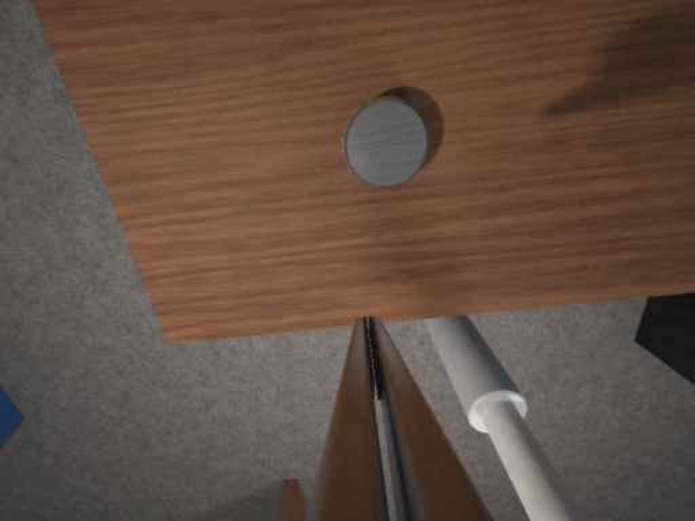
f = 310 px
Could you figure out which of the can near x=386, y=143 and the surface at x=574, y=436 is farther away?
the surface at x=574, y=436
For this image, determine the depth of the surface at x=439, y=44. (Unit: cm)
The surface at x=439, y=44 sits about 30 cm away.
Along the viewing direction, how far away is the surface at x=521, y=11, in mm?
293 mm from the camera.
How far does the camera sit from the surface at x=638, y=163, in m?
Somewhere near 0.35 m.
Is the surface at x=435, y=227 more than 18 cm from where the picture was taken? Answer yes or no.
Yes
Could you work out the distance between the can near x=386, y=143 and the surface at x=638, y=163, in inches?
approx 12 in
